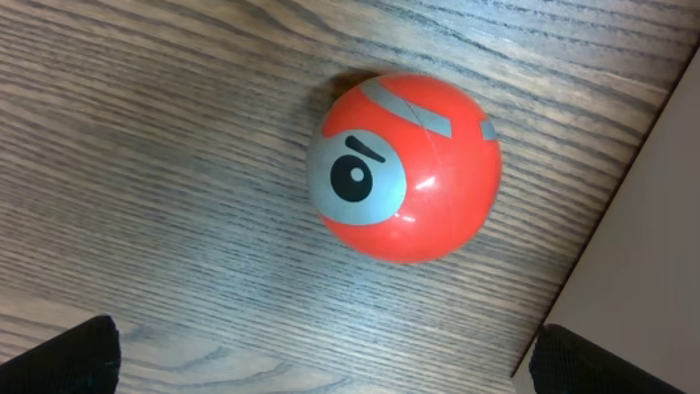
**Question:** if the hand moves 5 cm straight ahead, does it still fall short of the red ball at (403, 156)
**Answer:** No.

**Question:** In the left-right direction, how far is the red ball at (403, 156) from the fingers? Reply in plain English.
**Answer:** The left-right offset of the red ball at (403, 156) with respect to the end effector is 2.0 cm right.

